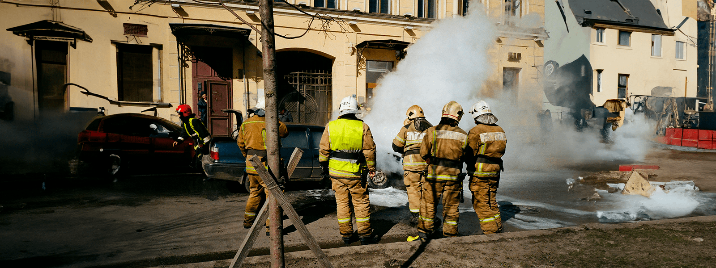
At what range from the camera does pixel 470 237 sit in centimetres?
455

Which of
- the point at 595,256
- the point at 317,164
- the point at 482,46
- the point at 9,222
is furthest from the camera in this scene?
the point at 482,46

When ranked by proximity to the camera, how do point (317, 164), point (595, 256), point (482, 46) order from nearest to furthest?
point (595, 256) → point (317, 164) → point (482, 46)

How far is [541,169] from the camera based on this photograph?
11586 millimetres

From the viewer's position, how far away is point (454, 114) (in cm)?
482

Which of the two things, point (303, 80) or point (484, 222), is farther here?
point (303, 80)

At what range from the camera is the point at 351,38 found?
15.2m

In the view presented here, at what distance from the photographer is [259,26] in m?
13.7

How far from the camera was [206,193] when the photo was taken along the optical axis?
7676 mm

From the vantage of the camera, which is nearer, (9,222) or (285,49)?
(9,222)

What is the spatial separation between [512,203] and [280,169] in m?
5.43

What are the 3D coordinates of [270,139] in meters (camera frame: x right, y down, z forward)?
(-0.62, 0.04, 2.89)

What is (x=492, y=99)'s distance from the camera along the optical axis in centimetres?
1508

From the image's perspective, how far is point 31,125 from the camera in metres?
12.5

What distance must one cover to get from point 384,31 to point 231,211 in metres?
11.0

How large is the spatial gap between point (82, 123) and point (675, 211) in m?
15.3

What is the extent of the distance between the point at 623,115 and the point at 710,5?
1272 cm

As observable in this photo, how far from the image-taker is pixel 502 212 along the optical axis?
6492mm

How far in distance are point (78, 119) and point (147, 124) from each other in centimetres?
490

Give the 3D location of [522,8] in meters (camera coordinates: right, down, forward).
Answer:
(7.08, -5.41, 17.53)

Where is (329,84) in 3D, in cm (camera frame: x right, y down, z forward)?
(-110, -190, 1552)

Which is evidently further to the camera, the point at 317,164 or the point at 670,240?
the point at 317,164

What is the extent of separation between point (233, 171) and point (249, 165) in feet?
7.74
